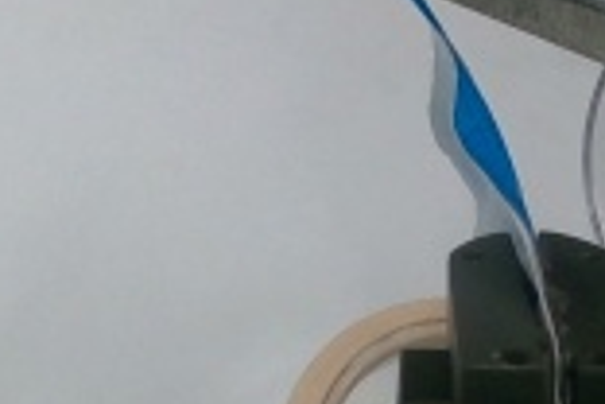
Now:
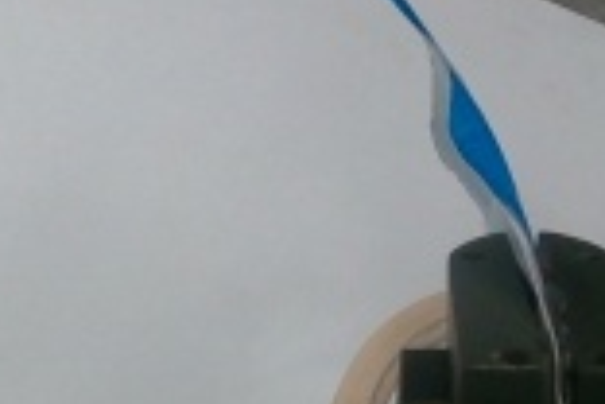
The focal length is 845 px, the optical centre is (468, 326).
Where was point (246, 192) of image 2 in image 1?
[234, 217]
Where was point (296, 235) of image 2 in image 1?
[282, 258]
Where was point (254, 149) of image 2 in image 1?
[243, 177]
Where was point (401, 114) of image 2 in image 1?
[388, 144]
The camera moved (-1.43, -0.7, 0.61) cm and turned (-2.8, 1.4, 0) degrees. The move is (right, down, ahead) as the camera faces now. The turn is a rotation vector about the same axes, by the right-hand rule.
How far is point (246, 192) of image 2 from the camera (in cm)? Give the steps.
In image 1: (234, 217)
Lens distortion: small
With the camera's turn undone = (234, 217) rotated by (2.8, -1.4, 0) degrees = (210, 174)
Disparity in x = 210 − 246 = -36 px
Pixels from centre = 210 − 468 = -258 px
Depth = (focal length × move right − pixels from centre × move ahead) ÷ disparity = (845 × (-1.43) − (-258) × 0.61) ÷ (-36) = (-1208.35 − (-157.38)) ÷ (-36) = -1050.97 ÷ (-36) = 29.2 cm
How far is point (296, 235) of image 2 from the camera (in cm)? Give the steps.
In image 1: (282, 258)
Lens distortion: small
With the camera's turn undone = (282, 258) rotated by (2.8, -1.4, 0) degrees = (259, 216)
Disparity in x = 259 − 296 = -37 px
Pixels from centre = 259 − 468 = -209 px
Depth = (focal length × move right − pixels from centre × move ahead) ÷ disparity = (845 × (-1.43) − (-209) × 0.61) ÷ (-37) = (-1208.35 − (-127.49)) ÷ (-37) = -1080.86 ÷ (-37) = 29.2 cm
